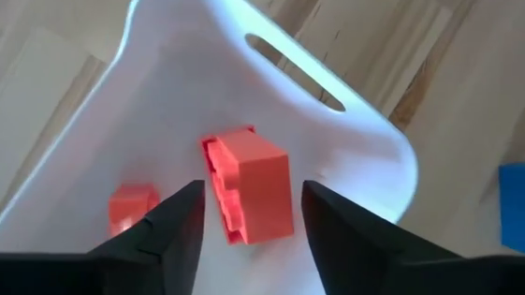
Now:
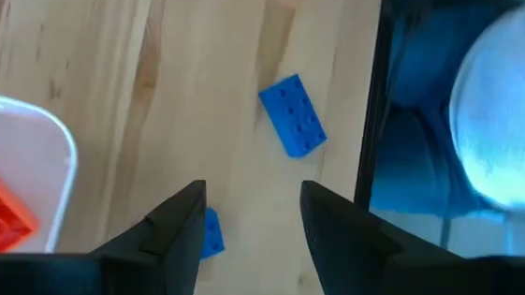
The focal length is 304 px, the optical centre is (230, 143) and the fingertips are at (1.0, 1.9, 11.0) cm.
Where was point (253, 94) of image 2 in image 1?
[493, 166]
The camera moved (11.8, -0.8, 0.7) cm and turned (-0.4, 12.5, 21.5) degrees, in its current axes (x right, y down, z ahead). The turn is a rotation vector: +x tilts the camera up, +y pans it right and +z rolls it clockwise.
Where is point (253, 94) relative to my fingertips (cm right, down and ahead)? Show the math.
Match in image 1: (493, 166)
Lens distortion: small
Without the rotation = (493, 166) rotated by (0.4, -12.5, -21.5) degrees = (387, 88)
Shift in x = 387 − 253 = 134 px
Pixels from centre = 387 − 230 = 157 px
Depth = (focal length × move right − pixels from centre × move ahead) ÷ shift = (304 × 11.8 − 157 × 0.7) ÷ 134 = (3587.2 − 109.9) ÷ 134 = 3477.3 ÷ 134 = 26.0 cm
Right of the camera = (x − centre x) × depth ÷ focal length = (253 − 230) × 26.0 ÷ 304 = 2.0 cm
Down from the camera = (y − centre y) × depth ÷ focal length = (94 − 143) × 26.0 ÷ 304 = -4.2 cm
From the fingertips = (right, down, depth) − fingertips = (2.0, -4.2, 26.0) − (1.0, 1.9, 11.0) = (1.0, -6.1, 15.0) cm
Would closing now pinch that exact spot? no
